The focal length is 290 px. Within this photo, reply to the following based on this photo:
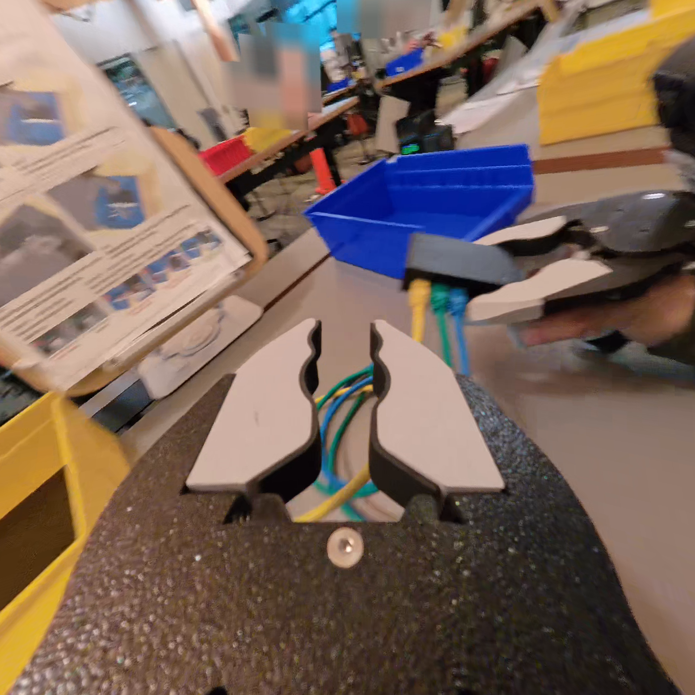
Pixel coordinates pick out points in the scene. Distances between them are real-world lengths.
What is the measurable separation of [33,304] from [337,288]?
388mm

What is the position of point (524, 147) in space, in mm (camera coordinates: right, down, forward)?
(233, -263, 384)

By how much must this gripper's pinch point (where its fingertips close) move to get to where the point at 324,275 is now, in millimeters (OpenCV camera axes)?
(-42, -126, 410)

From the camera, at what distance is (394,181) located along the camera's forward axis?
585mm

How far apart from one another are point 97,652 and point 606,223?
0.290 meters

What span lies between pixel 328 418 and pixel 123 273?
32.6 cm

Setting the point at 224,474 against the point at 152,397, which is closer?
the point at 224,474

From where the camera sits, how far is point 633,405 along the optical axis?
0.228 metres

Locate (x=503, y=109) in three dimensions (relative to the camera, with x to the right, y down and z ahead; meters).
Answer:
(0.434, -0.661, 0.811)

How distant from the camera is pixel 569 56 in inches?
23.08

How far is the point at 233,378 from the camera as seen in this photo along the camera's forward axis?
91 mm

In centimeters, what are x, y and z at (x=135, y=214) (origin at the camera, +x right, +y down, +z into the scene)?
(-28.0, -17.7, 38.6)

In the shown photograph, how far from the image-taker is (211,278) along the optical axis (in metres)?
0.416

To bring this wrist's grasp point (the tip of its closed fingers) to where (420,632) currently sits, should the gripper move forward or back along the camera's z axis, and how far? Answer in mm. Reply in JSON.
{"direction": "back", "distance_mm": 103}

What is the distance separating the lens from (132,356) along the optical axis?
1.203ft

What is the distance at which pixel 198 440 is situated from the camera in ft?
0.234

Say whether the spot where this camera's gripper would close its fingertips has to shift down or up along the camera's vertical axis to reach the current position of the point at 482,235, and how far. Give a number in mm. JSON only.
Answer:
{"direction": "up", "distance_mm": 134}

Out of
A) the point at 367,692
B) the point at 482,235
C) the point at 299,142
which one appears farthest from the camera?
the point at 299,142

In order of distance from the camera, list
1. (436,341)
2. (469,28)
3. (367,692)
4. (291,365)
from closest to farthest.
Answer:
(367,692)
(291,365)
(436,341)
(469,28)

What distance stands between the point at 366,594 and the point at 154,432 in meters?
0.464

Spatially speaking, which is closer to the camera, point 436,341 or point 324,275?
point 436,341

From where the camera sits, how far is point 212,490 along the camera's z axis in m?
0.061

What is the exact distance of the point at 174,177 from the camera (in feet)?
1.338

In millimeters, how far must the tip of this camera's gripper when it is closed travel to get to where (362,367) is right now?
217

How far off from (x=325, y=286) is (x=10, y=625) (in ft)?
1.739

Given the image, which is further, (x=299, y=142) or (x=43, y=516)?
(x=299, y=142)

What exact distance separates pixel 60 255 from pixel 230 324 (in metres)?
0.239
